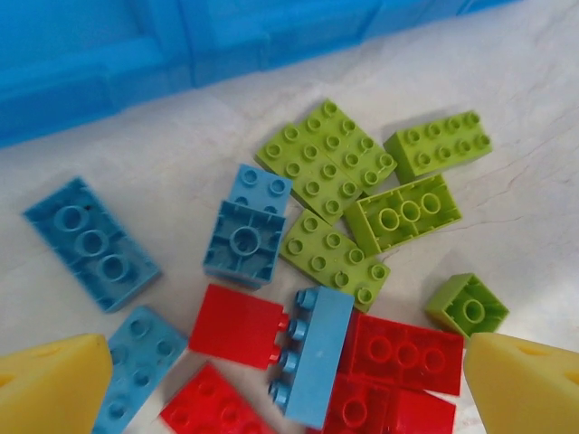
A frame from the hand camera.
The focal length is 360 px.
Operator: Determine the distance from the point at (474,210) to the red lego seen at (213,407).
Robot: about 20.5 cm
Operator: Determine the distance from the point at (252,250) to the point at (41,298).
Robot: about 11.5 cm
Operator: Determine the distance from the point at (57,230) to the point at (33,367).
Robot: about 12.0 cm
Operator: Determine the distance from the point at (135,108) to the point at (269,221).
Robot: about 11.5 cm
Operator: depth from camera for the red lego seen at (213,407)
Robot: about 16.9 cm
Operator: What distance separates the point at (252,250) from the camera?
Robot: about 16.8 cm
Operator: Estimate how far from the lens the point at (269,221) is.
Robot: about 17.0 cm
